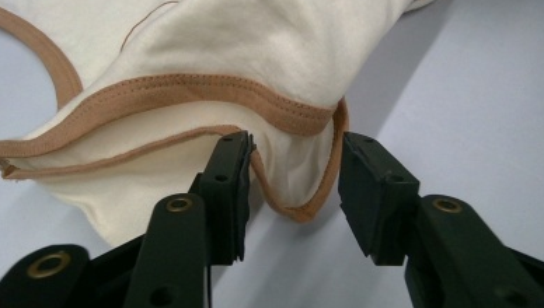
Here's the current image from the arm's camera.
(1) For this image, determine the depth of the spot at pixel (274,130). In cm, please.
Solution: 11.1 centimetres
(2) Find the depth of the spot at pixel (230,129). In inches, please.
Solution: 4.4 inches
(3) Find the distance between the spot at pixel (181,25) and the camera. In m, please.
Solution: 0.099 metres
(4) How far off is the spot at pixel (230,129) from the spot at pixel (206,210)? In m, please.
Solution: 0.043 metres
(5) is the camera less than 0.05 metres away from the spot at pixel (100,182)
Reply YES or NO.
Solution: NO
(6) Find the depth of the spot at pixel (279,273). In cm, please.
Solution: 12.1 centimetres
